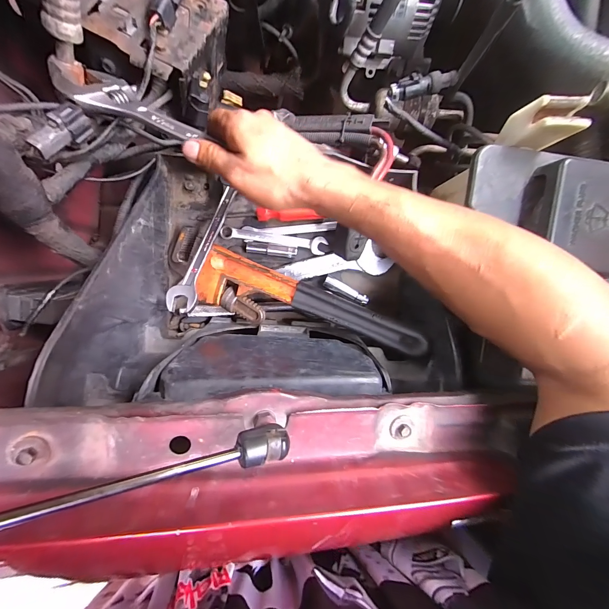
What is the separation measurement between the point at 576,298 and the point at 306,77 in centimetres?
54.4

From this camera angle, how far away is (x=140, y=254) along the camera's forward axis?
31.3 cm

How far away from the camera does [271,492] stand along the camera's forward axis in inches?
6.93

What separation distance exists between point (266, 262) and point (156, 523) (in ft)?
0.970

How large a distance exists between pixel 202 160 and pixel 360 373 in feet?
0.742

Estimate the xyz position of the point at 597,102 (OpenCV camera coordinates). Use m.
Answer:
(0.263, -0.182, 0.268)

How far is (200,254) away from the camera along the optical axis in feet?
1.116

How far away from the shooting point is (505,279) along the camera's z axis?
19.1 centimetres

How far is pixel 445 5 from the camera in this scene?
0.404 meters

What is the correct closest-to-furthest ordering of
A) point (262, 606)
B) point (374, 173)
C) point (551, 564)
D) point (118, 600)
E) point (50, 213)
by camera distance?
point (551, 564)
point (262, 606)
point (118, 600)
point (50, 213)
point (374, 173)

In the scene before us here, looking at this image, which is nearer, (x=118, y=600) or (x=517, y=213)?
(x=118, y=600)

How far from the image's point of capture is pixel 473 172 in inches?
11.40

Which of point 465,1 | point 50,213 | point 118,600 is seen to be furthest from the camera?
point 465,1

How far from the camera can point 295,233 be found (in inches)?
15.26

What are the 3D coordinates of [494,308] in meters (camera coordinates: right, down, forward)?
(0.130, 0.003, 0.203)

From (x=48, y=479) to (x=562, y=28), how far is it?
544 millimetres

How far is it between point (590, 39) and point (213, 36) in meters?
0.368

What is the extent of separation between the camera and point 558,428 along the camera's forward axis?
17.8 cm

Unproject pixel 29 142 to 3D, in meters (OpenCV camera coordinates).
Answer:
(-0.209, -0.123, 0.227)

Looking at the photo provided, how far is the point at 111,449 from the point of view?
0.579 ft

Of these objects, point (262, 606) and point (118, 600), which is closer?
point (262, 606)

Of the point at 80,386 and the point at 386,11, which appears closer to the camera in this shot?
the point at 80,386

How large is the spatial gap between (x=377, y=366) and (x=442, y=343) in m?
0.068
